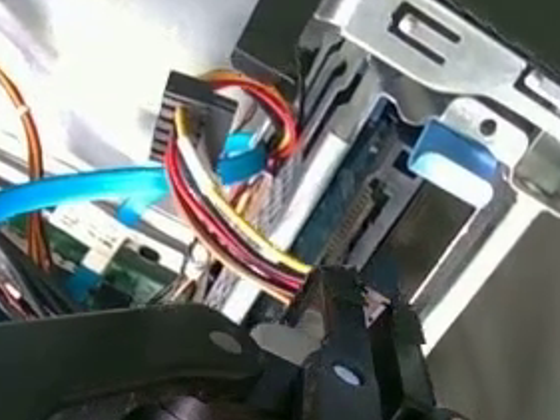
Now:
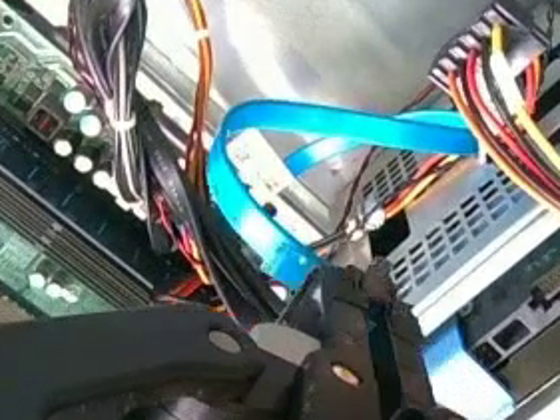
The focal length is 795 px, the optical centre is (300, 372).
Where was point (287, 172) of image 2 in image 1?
[122, 226]
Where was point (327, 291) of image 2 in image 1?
on the gripper
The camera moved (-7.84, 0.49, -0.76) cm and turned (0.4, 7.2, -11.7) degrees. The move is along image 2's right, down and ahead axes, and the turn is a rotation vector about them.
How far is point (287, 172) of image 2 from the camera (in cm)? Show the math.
Same point in image 1: (122, 226)
Lens distortion: small
Corrected for the turn = (122, 226) rotated by (-0.4, -7.2, 11.7) degrees = (49, 182)
Parallax in x = 49 - 287 = -238 px
Pixels from centre = 49 - 300 = -251 px
Depth = (focal length × move right - pixels from centre × move ahead) / parallax = (795 × (-7.84) - (-251) × (-0.76)) / (-238) = (-6232.8 - 190.76) / (-238) = -6423.56 / (-238) = 27.0 cm
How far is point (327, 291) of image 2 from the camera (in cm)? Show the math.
Same point in image 1: it moves with the camera, so can't triangulate
Depth by eye ≈ 14.5 cm
